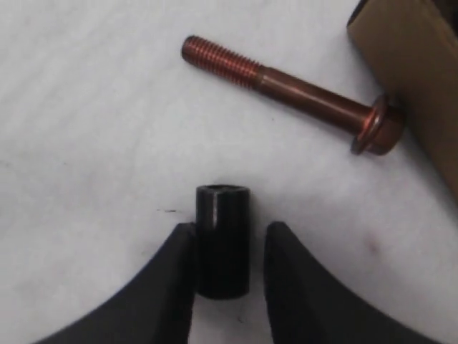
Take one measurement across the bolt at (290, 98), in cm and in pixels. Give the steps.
True size ≈ 6.6 cm
Edge pixels: (203, 70), (401, 135)
Size in pixels = √((401 − 203)² + (135 − 70)²) = 208 px
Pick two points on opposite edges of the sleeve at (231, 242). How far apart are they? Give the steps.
True size ≈ 1.6 cm
Edge pixels: (197, 242), (250, 242)
Size in pixels = 250 − 197 = 53 px
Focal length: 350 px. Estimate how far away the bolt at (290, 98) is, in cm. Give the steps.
Distance = focal length × true size ÷ size in pixels = 350 × 6.6 ÷ 208 = 11.1 cm
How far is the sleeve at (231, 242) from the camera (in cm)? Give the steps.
Distance = focal length × true size ÷ size in pixels = 350 × 1.6 ÷ 53 = 10.6 cm
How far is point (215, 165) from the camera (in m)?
0.123
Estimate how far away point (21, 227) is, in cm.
12.8
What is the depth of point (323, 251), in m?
0.122
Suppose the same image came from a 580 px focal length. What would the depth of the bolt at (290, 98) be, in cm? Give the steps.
Distance = focal length × true size ÷ size in pixels = 580 × 6.6 ÷ 208 = 18.4 cm
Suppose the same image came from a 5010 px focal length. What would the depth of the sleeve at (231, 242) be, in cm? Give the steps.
Distance = focal length × true size ÷ size in pixels = 5010 × 1.6 ÷ 53 = 151.2 cm
